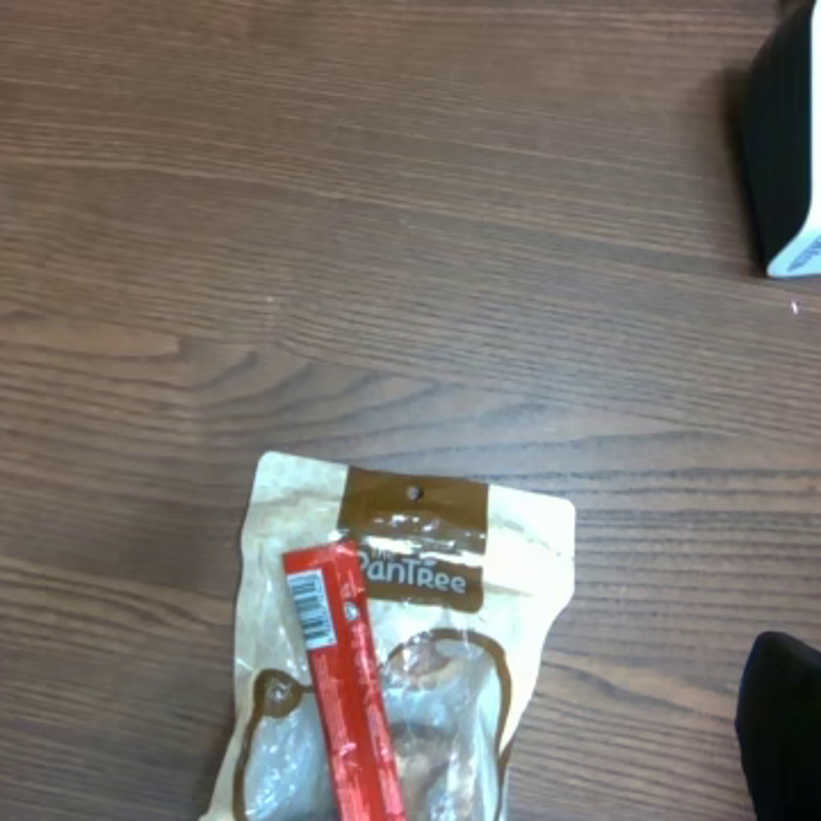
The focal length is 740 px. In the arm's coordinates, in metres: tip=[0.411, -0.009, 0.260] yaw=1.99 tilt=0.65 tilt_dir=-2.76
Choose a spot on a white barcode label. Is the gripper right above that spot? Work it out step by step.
White barcode label: at (304, 582)
Where the gripper would land: (320, 594)
Gap right in the image ≈ -0.006 m
Gap up in the image ≈ 0.005 m
Image right, in the arm's axes = (cos(yaw), sin(yaw)) = (cos(1.99), sin(1.99)) = (-0.407, 0.913)
Image up, in the arm's axes = (-sin(yaw), cos(yaw)) = (-0.913, -0.407)
Move = gap right · image right + gap up · image up = -0.006 · (-0.407, 0.913) + 0.005 · (-0.913, -0.407) = (-0.002, -0.008) m
Goal = tip + move = (0.411, -0.009) + (-0.002, -0.008) = (0.409, -0.017) m
Length of the move = √((-0.002)² + (-0.008)²) = 0.008 m
Lined up (within 0.02 m)? 0.008 < 0.02, so yes
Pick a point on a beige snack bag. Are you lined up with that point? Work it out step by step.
Beige snack bag: at (466, 543)
Where the gripper would land: (320, 594)
Gap right in the image ≈ 0.068 m
Gap up in the image ≈ 0.022 m
Image right, in the arm's axes = (cos(yaw), sin(yaw)) = (cos(1.99), sin(1.99)) = (-0.407, 0.913)
Image up, in the arm's axes = (-sin(yaw), cos(yaw)) = (-0.913, -0.407)
Move = gap right · image right + gap up · image up = 0.068 · (-0.407, 0.913) + 0.022 · (-0.913, -0.407) = (-0.048, 0.053) m
Goal = tip + move = (0.411, -0.009) + (-0.048, 0.053) = (0.363, 0.044) m
Length of the move = √((-0.048)² + 0.053²) = 0.072 m
Lined up (within 0.02 m)? 0.072 ≥ 0.02, so no
